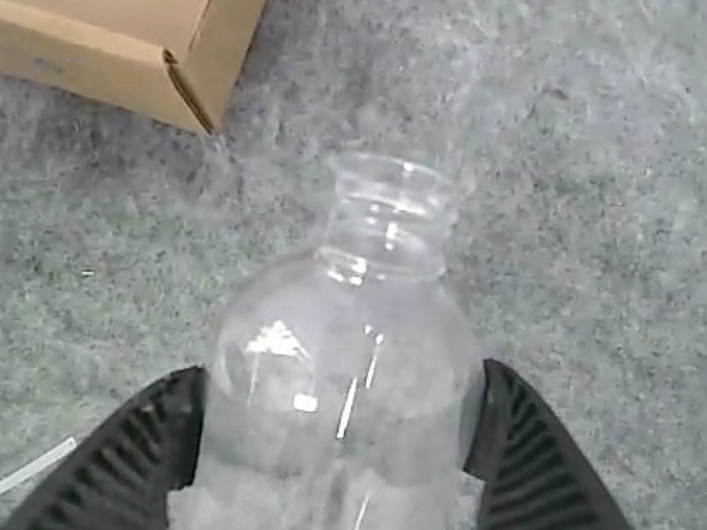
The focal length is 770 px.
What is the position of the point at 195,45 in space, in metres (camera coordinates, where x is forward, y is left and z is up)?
(0.175, 0.036, 0.049)

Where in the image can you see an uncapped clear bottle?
(336, 351)

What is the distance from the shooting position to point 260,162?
0.224 metres

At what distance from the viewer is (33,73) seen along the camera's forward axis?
0.696ft

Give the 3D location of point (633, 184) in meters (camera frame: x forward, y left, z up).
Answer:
(0.220, -0.079, 0.023)

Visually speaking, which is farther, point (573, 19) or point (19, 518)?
point (573, 19)

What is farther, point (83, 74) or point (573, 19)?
point (573, 19)

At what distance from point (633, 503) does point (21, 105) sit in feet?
0.673

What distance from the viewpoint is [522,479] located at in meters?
0.105

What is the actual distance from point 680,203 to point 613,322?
0.128 feet

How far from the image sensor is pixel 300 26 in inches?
9.10

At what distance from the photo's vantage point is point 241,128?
22.6 centimetres

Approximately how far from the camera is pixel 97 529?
9.2 cm

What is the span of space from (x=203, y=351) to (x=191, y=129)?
62 millimetres

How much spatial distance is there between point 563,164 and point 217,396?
0.444 ft

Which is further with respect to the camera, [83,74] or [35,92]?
[35,92]

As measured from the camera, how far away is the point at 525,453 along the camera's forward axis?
0.359ft

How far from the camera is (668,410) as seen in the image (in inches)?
8.23
